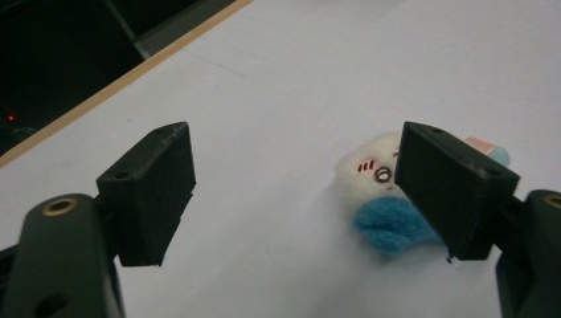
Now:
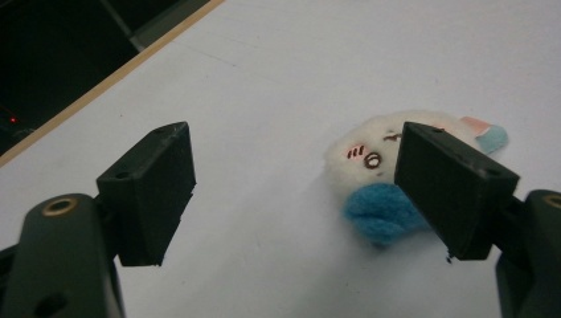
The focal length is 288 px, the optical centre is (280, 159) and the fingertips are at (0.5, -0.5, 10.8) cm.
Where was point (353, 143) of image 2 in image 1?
[364, 158]
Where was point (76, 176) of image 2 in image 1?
[81, 177]
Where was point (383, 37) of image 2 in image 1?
[390, 57]
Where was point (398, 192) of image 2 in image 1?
[407, 206]
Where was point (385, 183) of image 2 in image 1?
[395, 197]
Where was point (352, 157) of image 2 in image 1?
[363, 170]
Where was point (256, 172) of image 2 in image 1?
[263, 181]
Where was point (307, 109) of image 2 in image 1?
[316, 122]
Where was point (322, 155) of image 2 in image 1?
[332, 168]
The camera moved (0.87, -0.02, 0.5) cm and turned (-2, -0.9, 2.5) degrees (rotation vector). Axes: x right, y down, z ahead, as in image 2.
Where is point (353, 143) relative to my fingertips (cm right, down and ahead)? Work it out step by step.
Same point in image 1: (364, 158)
Lens distortion: small
Corrected for the turn = (364, 158) rotated by (2, 0.9, -2.5) degrees = (369, 144)
Disparity in x = 369 - 353 = 16 px
Pixels from centre = 369 - 280 = 89 px
Depth = (focal length · move right - pixels from centre · move ahead) / disparity = (288 · 0.87 - 89 · 0.5) / 16 = (250.56 - 44.5) / 16 = 206.06 / 16 = 12.9 cm
Right of the camera = (x - centre x) · depth / focal length = (353 - 280) · 12.9 / 288 = 3.3 cm
Down from the camera = (y - centre y) · depth / focal length = (143 - 159) · 12.9 / 288 = -0.7 cm
From the fingertips = (right, down, depth) - fingertips = (3.3, -0.7, 12.9) - (0.5, -0.5, 10.8) = (2.8, -0.2, 2.1) cm
Between the fingers? no
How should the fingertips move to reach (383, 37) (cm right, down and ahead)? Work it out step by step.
Same point in image 1: (390, 57)
Lens distortion: small
Corrected for the turn = (390, 57) rotated by (2, 0.9, -2.5) degrees = (392, 40)
Disparity in x = 392 - 383 = 9 px, too small to triangulate
Depth ≈ 22.3 cm
Right of the camera = (x - centre x) · depth / focal length = (383 - 280) · 22.3 / 288 = 8.0 cm
Down from the camera = (y - centre y) · depth / focal length = (37 - 159) · 22.3 / 288 = -9.4 cm
From the fingertips = (right, down, depth) - fingertips = (8.0, -9.4, 22.3) - (0.5, -0.5, 10.8) = (7.5, -8.9, 11.5) cm
Between the fingers? no
